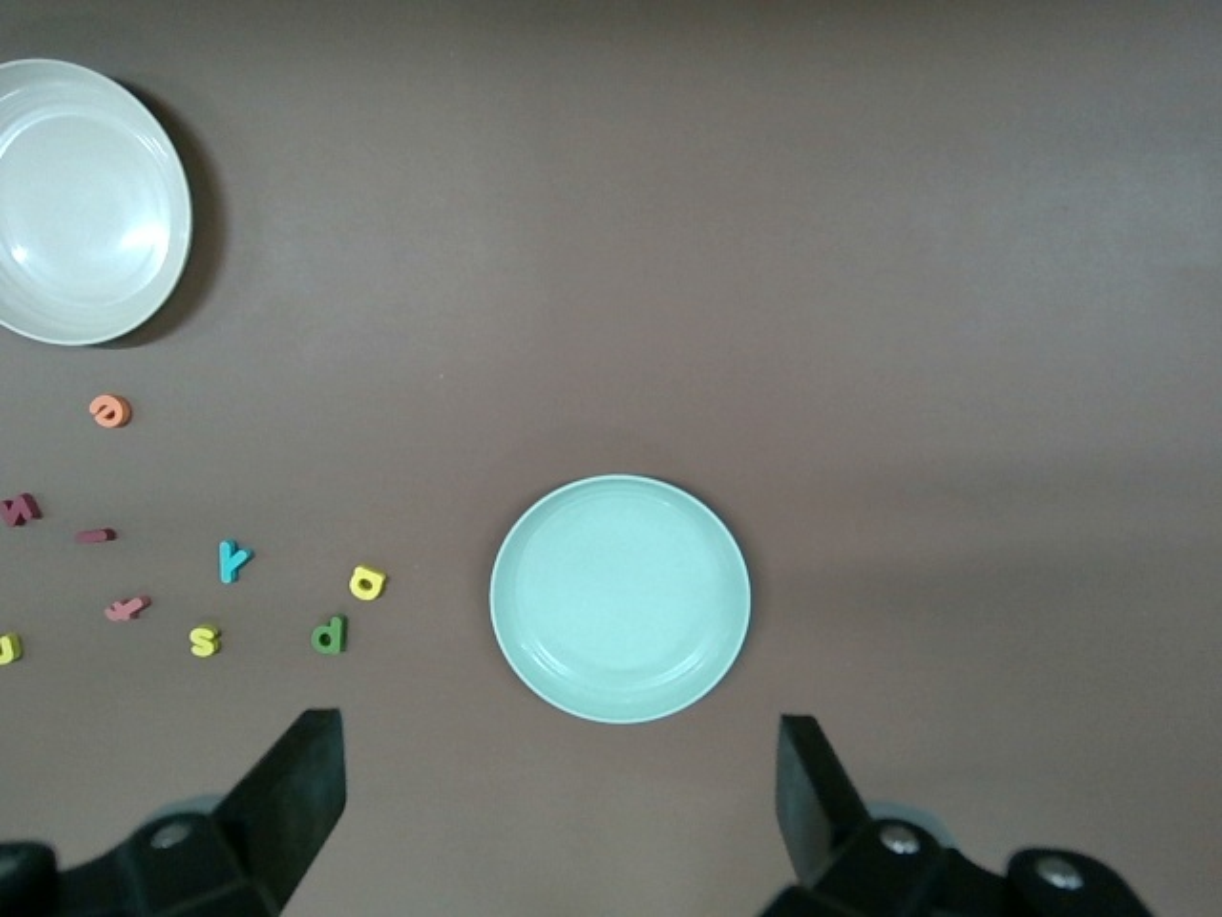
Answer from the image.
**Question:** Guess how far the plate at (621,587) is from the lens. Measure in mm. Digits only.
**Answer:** 583

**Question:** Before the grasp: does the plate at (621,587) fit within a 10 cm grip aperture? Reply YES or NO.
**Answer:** NO

